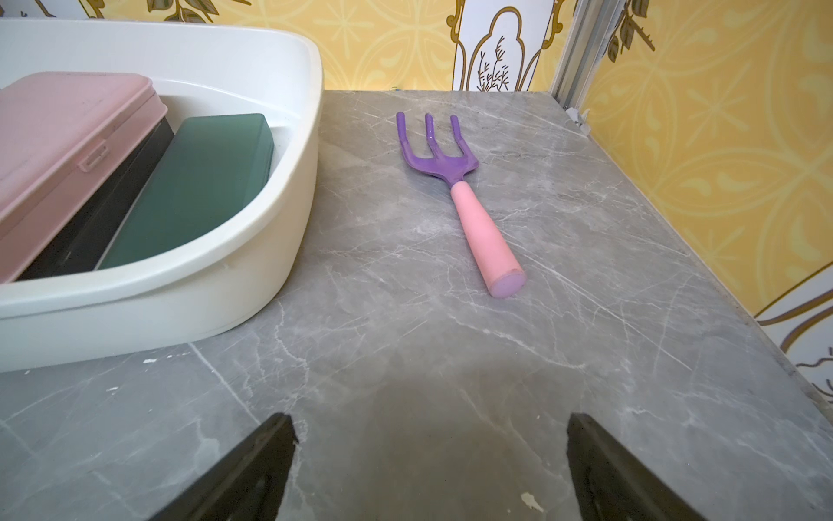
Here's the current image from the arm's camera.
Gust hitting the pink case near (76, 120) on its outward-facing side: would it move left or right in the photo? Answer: Right
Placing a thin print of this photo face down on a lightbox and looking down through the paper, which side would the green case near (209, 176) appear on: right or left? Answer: Right
